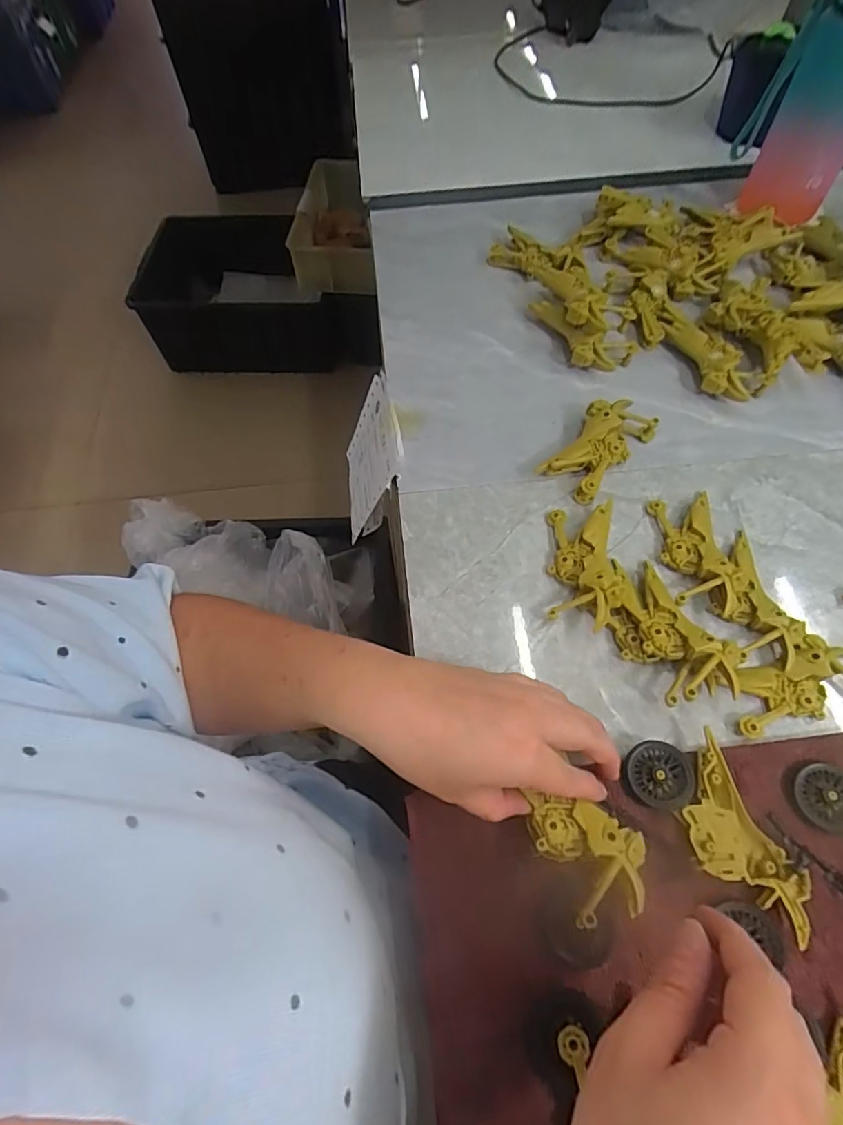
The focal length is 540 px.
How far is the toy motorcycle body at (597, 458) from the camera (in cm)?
43.7
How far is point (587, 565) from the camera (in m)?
0.374
